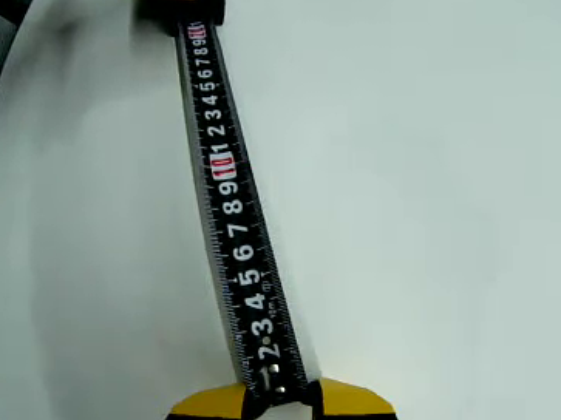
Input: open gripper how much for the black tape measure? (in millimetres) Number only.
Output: 24
